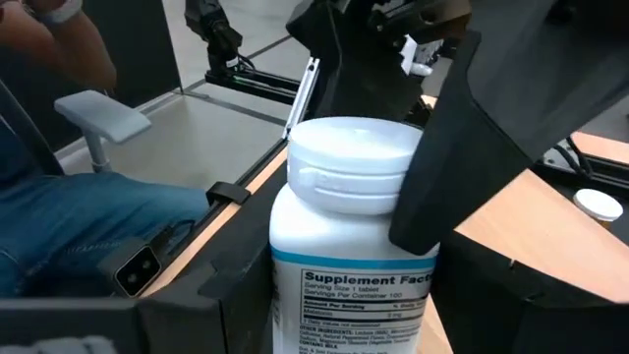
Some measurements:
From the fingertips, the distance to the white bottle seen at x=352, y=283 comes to 2.9 cm.
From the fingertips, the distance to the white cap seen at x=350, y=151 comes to 4.1 cm.
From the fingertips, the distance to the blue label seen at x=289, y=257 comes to 3.1 cm.
